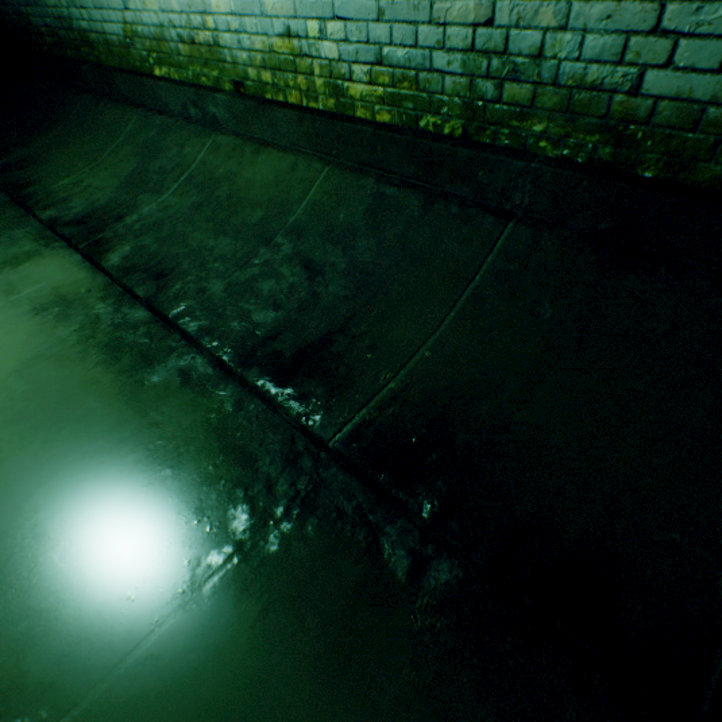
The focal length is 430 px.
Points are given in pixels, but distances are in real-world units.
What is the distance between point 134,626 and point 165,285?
177cm

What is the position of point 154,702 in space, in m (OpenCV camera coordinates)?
(-0.59, 0.99, 1.28)

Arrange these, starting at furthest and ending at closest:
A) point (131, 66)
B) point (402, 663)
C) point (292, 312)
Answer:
point (131, 66) > point (292, 312) > point (402, 663)

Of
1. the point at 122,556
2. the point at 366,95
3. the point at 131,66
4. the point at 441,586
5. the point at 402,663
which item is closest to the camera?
the point at 402,663

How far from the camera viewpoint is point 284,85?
280 centimetres

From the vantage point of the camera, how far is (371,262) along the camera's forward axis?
226cm

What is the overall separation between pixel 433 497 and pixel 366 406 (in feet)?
1.51

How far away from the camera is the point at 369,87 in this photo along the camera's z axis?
7.71 ft

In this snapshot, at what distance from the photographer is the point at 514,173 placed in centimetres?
195

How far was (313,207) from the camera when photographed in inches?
103

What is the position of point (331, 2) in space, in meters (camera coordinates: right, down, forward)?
(-0.15, -1.85, 2.20)

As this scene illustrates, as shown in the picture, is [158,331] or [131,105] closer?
[158,331]

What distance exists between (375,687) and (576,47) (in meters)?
2.28

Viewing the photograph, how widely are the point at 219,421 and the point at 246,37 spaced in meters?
2.51

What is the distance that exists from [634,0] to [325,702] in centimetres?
240

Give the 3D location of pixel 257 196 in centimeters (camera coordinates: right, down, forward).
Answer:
(-68, -110, 286)

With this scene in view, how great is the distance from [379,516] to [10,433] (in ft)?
5.83

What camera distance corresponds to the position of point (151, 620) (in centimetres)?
143

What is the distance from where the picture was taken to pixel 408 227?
2.25 meters

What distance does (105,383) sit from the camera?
7.28 feet

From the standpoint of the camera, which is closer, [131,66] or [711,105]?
[711,105]

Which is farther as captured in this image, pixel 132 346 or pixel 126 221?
pixel 126 221

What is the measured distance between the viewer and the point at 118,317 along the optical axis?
2.60 metres
